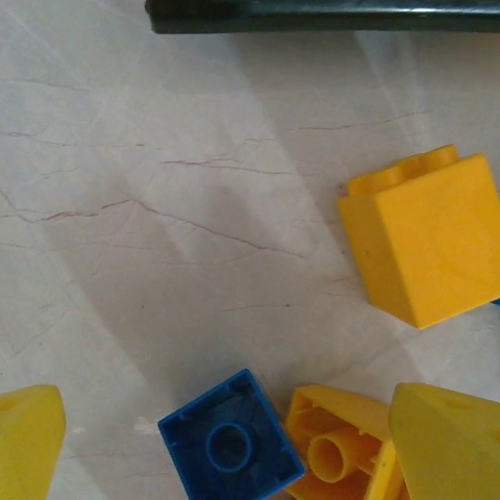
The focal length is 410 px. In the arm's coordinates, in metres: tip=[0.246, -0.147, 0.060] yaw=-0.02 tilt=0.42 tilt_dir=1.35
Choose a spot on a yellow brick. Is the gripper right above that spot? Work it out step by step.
Yellow brick: pixel (432, 239)
Going straight down, the gripper lands at: (213, 351)
Gap right in the picture ≈ 0.055 m
Gap up in the picture ≈ 0.037 m
Picture right, in the arm's axes = (cos(yaw), sin(yaw)) = (cos(-0.02), sin(-0.02)) = (1.000, -0.020)
Picture up, in the arm's axes = (-sin(yaw), cos(yaw)) = (0.020, 1.000)
Move = gap right × picture right + gap up × picture up = 0.055 × (1.000, -0.020) + 0.037 × (0.020, 1.000) = (0.056, 0.036) m
Target = tip + move = (0.246, -0.147) + (0.056, 0.036) = (0.302, -0.111) m
Distance to move = √(0.056² + 0.036²) = 0.067 m
Lined up (within 0.02 m)? 0.067 ≥ 0.02, so no
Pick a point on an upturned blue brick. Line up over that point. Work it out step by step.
Upturned blue brick: pixel (231, 446)
Going straight down, the gripper lands at: (213, 351)
Gap right in the picture ≈ 0.004 m
Gap up in the picture ≈ -0.023 m
Picture right, in the arm's axes = (cos(yaw), sin(yaw)) = (cos(-0.02), sin(-0.02)) = (1.000, -0.020)
Picture up, in the arm's axes = (-sin(yaw), cos(yaw)) = (0.020, 1.000)
Move = gap right × picture right + gap up × picture up = 0.004 × (1.000, -0.020) + (-0.023) × (0.020, 1.000) = (0.004, -0.023) m
Target = tip + move = (0.246, -0.147) + (0.004, -0.023) = (0.250, -0.170) m
Distance to move = √(0.004² + (-0.023)²) = 0.023 m
Lined up before moving (within 0.02 m)? 0.023 ≥ 0.02, so no
